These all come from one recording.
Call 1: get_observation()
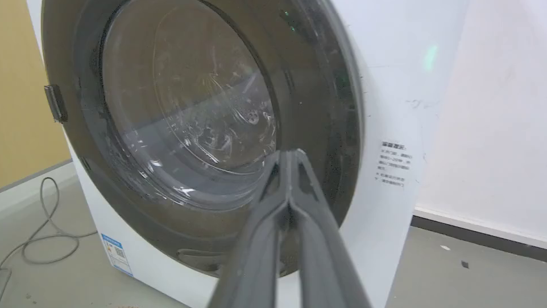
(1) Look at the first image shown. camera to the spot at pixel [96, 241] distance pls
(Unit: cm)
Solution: Somewhere near 82.5 cm.
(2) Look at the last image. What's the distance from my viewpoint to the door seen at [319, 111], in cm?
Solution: Around 24.6 cm.
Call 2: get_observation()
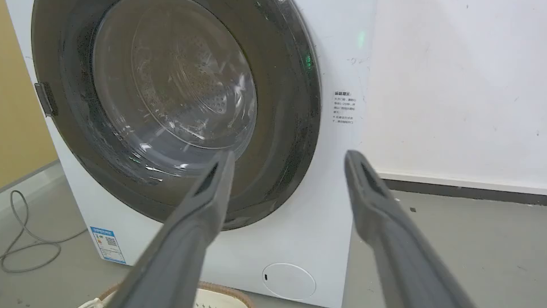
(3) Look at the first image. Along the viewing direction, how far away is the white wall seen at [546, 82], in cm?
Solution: Depth: 57.0 cm.
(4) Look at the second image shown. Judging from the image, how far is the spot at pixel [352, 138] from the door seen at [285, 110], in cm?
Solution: ~11.0 cm
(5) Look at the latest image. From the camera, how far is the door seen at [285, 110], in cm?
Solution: The door seen at [285, 110] sits about 37.7 cm away.
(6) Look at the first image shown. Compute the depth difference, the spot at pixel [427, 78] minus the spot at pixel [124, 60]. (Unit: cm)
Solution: Around -18.4 cm, I think.
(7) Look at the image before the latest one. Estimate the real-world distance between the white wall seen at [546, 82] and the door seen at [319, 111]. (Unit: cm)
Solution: About 66.2 cm.
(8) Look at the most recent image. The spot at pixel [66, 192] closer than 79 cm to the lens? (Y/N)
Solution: N
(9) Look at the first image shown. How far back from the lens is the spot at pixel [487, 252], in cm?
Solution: 75.6 cm from the camera.
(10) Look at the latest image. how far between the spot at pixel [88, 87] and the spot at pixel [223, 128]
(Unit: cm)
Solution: Around 24.7 cm, point to point.
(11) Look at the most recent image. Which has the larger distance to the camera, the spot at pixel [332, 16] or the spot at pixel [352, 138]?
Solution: I'd go with the spot at pixel [352, 138].
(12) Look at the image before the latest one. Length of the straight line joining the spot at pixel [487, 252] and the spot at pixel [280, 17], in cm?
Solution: About 88.7 cm apart.
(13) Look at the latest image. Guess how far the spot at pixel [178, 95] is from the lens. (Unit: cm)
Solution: Somewhere near 51.2 cm.
